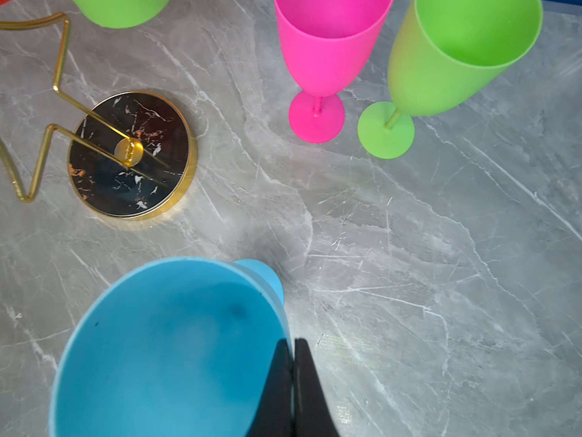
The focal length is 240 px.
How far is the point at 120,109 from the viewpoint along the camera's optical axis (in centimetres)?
31.0

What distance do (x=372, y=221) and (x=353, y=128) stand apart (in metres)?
0.118

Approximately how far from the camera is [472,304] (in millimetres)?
293

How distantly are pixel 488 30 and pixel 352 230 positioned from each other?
208 mm

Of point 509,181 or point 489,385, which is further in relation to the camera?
point 509,181

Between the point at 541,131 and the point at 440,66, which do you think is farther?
the point at 541,131

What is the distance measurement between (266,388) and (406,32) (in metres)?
0.217

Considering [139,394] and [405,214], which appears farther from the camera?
[405,214]

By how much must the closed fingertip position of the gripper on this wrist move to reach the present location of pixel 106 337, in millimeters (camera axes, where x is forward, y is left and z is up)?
(2, 72, 4)

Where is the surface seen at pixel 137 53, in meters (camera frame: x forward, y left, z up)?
(0.343, 0.218, 0.220)

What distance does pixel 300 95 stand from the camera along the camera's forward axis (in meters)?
0.327

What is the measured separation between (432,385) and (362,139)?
0.285m

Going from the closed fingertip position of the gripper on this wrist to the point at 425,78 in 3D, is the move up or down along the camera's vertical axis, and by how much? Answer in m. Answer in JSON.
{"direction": "up", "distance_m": 0.144}

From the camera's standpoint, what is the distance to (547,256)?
29.8 cm

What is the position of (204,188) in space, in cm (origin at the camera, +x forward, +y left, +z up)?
(31.6, 11.2, 3.6)

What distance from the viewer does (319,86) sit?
0.210 metres

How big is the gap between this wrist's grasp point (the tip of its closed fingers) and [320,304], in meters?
0.209

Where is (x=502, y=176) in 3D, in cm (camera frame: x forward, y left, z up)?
(31.1, -27.0, 5.0)

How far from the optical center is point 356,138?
321 mm

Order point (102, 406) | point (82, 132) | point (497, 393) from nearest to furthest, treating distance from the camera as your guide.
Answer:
point (102, 406)
point (497, 393)
point (82, 132)

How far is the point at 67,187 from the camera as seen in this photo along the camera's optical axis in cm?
32.1

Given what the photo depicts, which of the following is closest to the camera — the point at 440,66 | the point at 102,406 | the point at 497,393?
the point at 102,406

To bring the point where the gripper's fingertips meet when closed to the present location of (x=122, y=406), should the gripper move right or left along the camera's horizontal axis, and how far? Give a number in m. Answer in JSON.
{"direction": "left", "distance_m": 0.068}

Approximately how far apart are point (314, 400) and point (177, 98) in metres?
0.370

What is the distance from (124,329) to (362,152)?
11.69 inches

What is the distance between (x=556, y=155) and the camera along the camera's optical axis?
0.313m

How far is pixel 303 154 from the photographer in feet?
1.047
